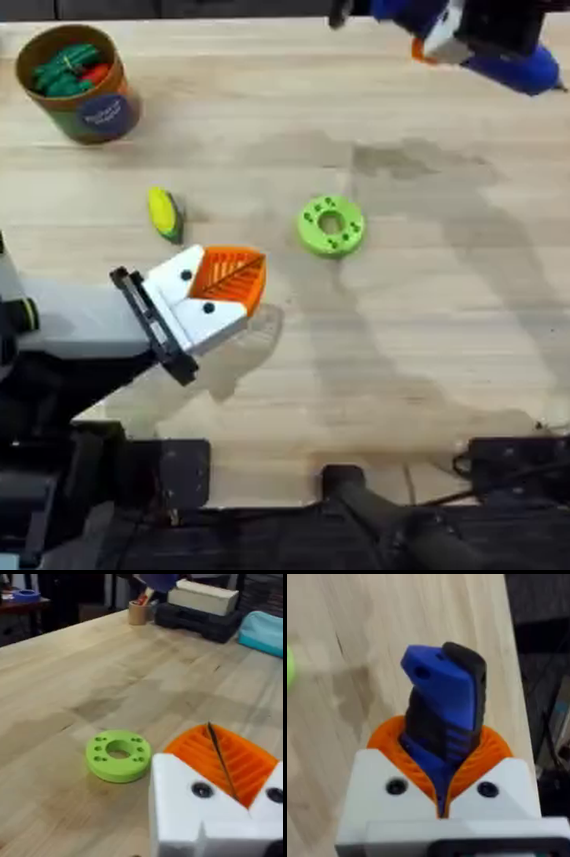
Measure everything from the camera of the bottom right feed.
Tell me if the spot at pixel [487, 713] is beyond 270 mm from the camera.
yes
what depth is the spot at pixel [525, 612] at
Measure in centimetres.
172.8 cm
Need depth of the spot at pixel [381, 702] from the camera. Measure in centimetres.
43.0 cm
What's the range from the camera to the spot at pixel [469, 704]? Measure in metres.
0.148 m
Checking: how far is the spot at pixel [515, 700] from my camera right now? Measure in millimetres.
583 mm
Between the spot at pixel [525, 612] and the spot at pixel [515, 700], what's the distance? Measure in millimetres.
1352 mm
